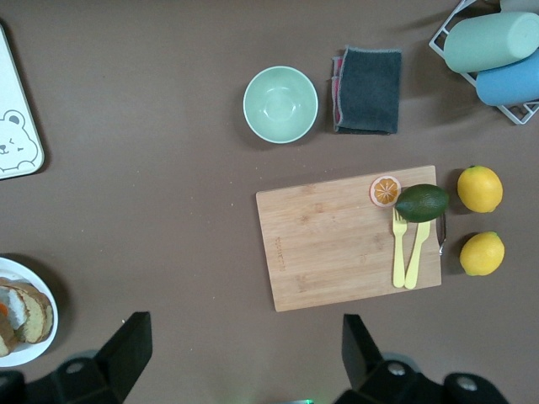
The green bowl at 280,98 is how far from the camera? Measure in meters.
~0.554 m
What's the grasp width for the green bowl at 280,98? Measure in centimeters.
~12.0 cm
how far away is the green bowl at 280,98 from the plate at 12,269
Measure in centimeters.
~57.9 cm
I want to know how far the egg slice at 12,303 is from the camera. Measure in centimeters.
~59.1 cm
